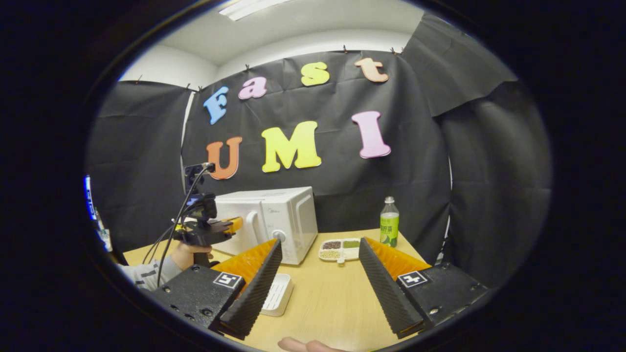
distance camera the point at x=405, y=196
74.5 centimeters.
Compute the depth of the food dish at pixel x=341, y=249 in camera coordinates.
50.3 centimeters.
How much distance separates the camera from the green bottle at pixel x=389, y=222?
43.5 centimeters.
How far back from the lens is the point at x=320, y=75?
83.8 centimeters.
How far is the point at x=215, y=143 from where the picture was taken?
95.3 centimeters.
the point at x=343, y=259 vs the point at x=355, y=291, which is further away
The point at x=343, y=259.
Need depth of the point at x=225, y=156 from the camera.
93.7 centimeters.
